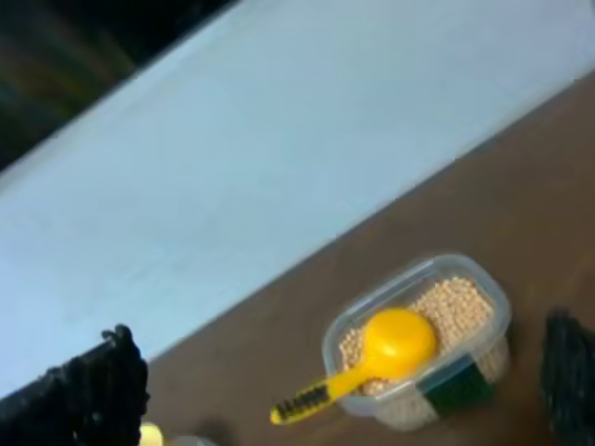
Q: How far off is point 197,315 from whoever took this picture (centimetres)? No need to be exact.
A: approx. 70 cm
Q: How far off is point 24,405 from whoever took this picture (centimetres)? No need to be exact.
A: approx. 7 cm
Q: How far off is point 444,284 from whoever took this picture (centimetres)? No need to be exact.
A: approx. 37 cm
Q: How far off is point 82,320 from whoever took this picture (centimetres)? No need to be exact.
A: approx. 68 cm
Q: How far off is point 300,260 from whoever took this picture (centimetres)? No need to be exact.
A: approx. 68 cm
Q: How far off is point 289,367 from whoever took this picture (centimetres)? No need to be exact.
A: approx. 49 cm
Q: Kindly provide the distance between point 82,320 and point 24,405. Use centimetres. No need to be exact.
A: approx. 70 cm
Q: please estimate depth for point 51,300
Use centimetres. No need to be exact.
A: approx. 66 cm
